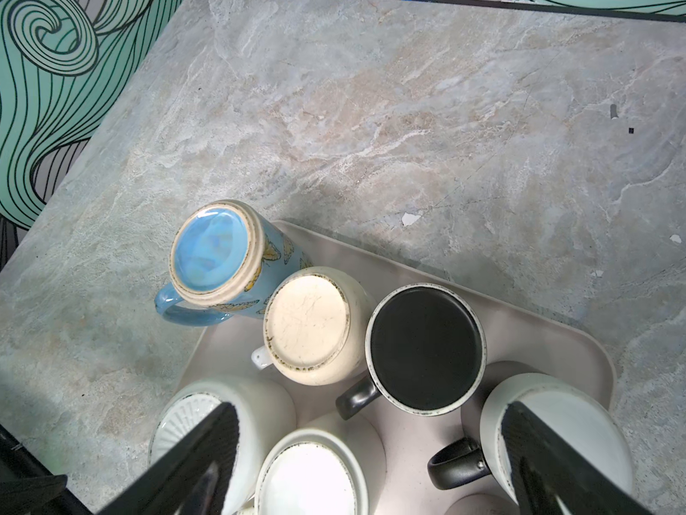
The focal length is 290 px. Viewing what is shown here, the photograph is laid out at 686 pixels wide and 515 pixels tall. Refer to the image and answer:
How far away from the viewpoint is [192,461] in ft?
0.24

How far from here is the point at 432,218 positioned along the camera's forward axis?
0.31 metres

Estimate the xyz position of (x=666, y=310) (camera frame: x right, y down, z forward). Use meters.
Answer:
(0.283, 0.044, 0.229)

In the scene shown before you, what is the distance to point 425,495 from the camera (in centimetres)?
24.4

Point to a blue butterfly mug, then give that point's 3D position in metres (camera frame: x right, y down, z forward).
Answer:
(210,252), at (-0.103, -0.004, 0.239)

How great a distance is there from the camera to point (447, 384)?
0.18 m

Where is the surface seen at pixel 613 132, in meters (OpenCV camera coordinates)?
(0.289, -0.125, 0.283)

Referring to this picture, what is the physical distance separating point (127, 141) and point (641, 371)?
70.3cm

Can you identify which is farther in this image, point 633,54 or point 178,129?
point 178,129

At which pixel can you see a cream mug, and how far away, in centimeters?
(308, 325), 22.2 centimeters

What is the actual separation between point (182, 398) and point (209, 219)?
0.13 metres

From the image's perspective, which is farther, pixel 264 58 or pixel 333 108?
pixel 264 58

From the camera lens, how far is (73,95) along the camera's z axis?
0.52m

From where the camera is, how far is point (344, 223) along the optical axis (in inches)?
13.49

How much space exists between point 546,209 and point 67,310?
23.74 inches

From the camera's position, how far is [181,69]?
51.1 cm

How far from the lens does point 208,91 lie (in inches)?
18.77

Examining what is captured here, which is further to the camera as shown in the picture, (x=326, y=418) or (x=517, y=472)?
(x=326, y=418)

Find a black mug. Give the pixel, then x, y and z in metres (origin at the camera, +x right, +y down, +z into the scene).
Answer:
(423, 348), at (0.054, 0.056, 0.189)

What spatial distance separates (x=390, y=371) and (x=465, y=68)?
1.189 feet
